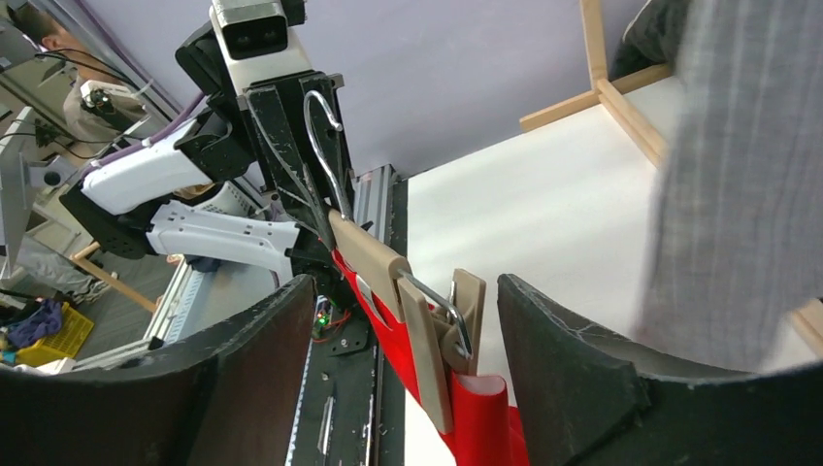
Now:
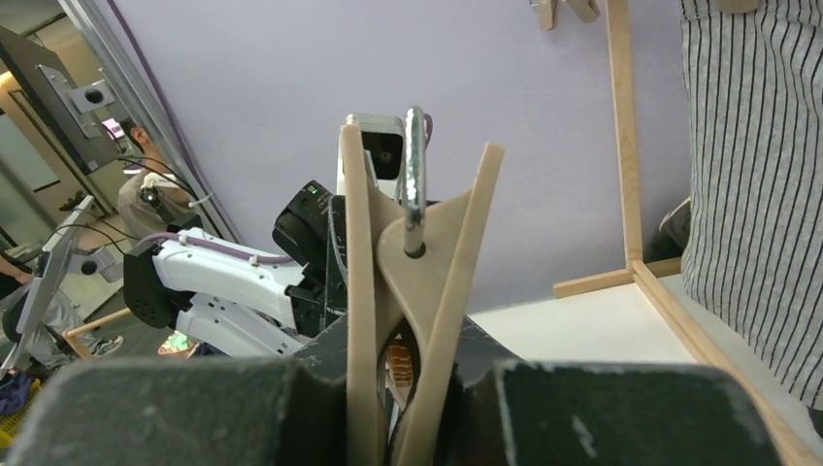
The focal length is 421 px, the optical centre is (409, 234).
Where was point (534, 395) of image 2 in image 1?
on the gripper
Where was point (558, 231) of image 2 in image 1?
[520, 62]
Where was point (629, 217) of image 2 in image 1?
[590, 31]
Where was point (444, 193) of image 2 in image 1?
[396, 38]
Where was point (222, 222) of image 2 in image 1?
[169, 107]
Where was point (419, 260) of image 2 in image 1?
moved
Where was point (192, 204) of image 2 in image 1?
[135, 95]
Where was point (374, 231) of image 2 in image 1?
moved
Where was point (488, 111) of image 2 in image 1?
out of view
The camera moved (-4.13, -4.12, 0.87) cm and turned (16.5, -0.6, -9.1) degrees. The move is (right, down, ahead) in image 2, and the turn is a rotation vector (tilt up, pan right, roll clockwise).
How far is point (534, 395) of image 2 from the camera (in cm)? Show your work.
Match in image 1: it moves with the camera, so can't triangulate
Depth ≈ 3.3 cm
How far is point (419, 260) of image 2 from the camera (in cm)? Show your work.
Match in image 1: it moved, so can't triangulate
Depth ≈ 7.8 cm
